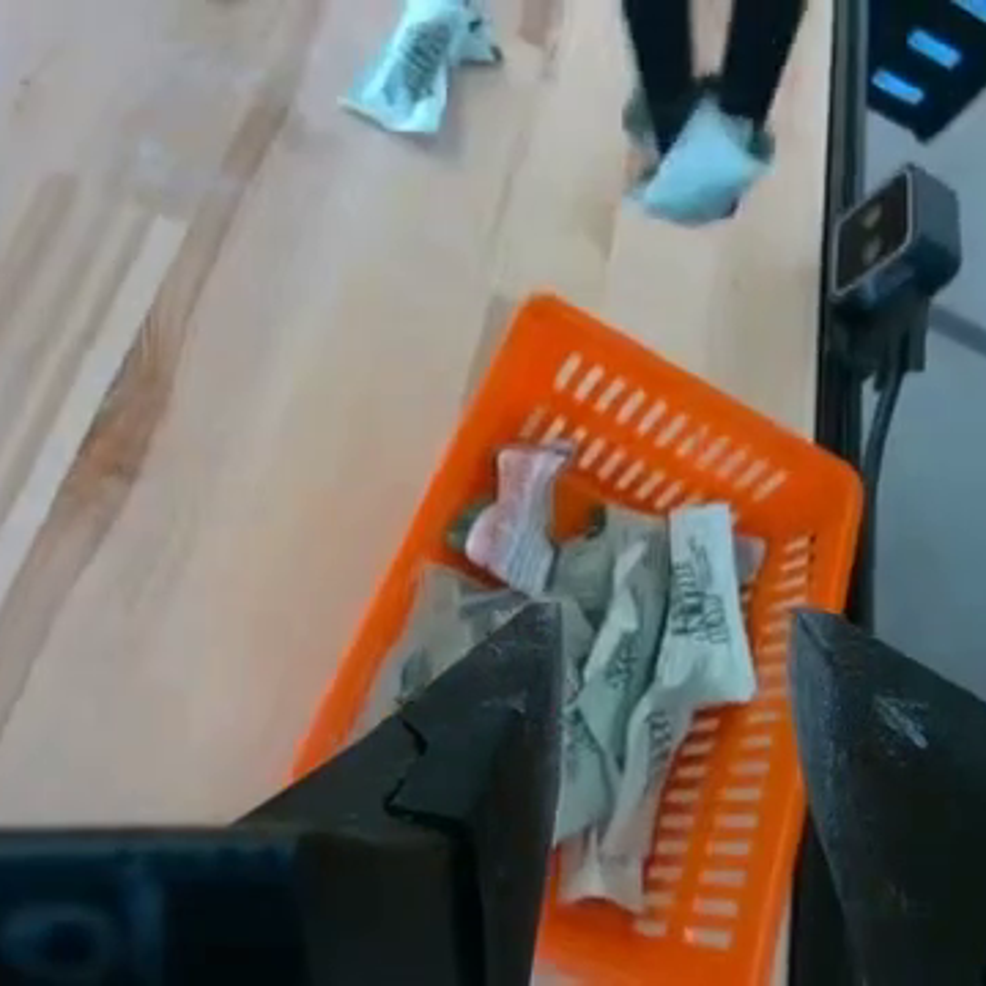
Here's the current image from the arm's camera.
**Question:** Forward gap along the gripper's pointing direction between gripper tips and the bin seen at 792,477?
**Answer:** 14.6 centimetres

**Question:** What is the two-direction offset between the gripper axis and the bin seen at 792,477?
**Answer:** 4.3 centimetres right, then 2.5 centimetres down

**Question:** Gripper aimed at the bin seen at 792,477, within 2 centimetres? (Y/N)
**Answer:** N

